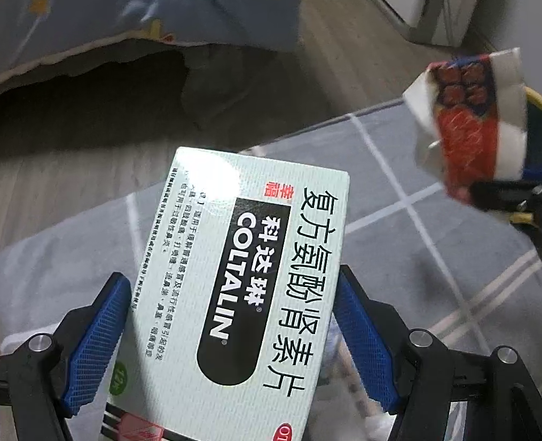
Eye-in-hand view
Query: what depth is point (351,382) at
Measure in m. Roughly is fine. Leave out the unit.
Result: 0.22
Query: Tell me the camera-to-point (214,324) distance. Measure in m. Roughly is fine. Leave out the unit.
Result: 0.10
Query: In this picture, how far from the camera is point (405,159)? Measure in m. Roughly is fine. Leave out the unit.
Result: 0.32
